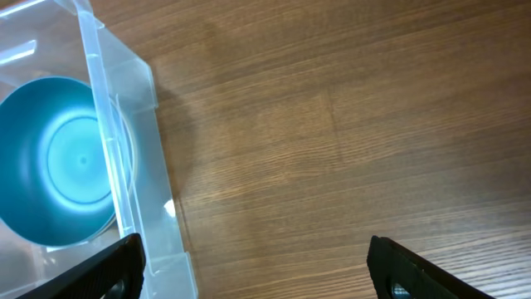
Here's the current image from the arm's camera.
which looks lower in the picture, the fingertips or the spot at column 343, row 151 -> The fingertips are lower in the picture.
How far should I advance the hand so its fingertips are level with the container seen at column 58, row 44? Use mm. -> 254 mm more.
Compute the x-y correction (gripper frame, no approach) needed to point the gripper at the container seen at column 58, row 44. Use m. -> Move the gripper 0.236 m left and 0.053 m up.
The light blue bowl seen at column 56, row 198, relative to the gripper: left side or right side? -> Left, judging by the image.
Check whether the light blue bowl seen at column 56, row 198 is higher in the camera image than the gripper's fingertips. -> Yes.
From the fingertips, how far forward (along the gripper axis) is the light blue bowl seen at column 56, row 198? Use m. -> Close to 0.227 m.
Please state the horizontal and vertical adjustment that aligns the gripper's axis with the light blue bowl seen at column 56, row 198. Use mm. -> It's 282 mm left and 140 mm down.
